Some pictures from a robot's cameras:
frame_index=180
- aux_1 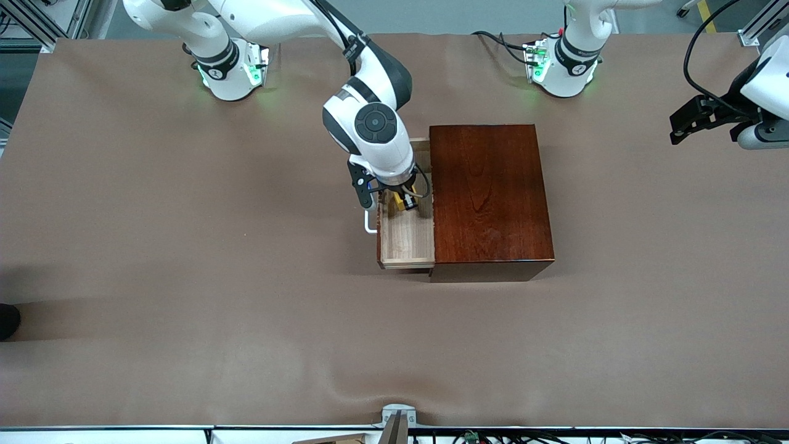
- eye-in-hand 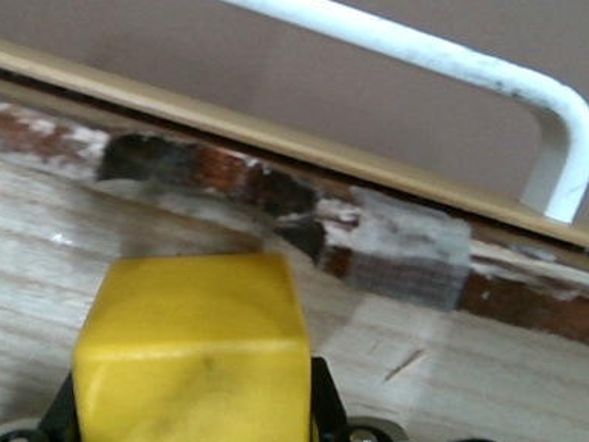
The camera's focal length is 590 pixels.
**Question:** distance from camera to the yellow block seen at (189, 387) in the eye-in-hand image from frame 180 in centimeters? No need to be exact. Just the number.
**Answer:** 12

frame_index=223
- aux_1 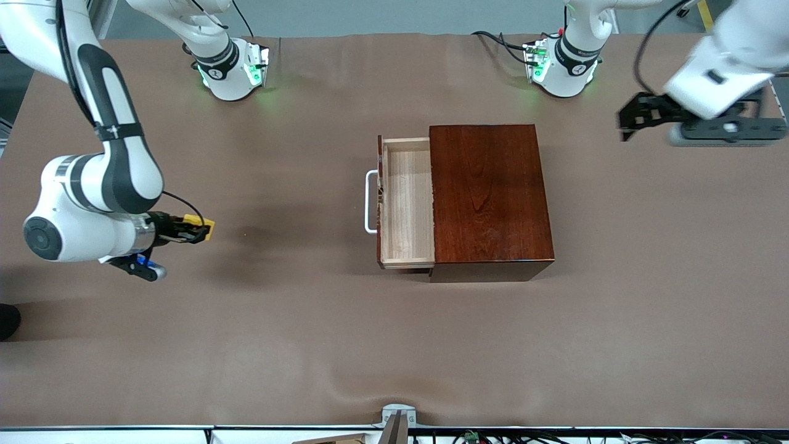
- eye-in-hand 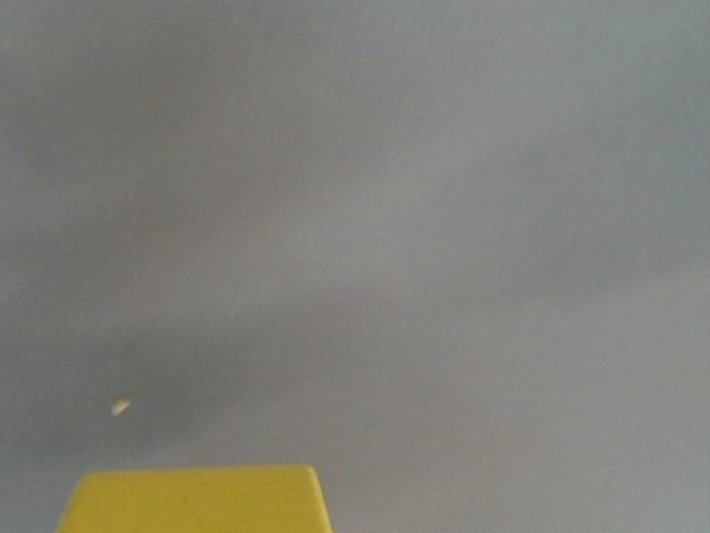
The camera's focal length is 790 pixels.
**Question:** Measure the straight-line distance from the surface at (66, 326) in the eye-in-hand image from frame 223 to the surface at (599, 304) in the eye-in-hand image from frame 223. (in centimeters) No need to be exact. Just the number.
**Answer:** 19

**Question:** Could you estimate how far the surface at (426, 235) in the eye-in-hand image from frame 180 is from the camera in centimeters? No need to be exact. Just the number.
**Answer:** 11

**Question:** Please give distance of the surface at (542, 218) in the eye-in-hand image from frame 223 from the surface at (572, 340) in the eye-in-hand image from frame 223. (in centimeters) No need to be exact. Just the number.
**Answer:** 5

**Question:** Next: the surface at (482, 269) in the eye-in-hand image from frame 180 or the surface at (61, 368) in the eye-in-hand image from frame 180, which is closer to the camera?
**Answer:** surface at (482, 269) in the eye-in-hand image from frame 180

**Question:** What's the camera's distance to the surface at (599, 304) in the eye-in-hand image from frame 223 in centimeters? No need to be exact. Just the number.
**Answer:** 30

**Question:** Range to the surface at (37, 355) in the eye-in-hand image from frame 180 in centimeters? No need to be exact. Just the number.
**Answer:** 17

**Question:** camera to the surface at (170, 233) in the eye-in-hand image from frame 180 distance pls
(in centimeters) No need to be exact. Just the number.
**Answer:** 17

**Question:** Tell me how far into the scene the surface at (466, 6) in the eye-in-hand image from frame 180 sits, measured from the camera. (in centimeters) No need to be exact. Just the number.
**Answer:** 27

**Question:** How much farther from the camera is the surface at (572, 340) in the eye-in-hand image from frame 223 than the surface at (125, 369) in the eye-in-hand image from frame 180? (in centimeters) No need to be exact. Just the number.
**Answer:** 18

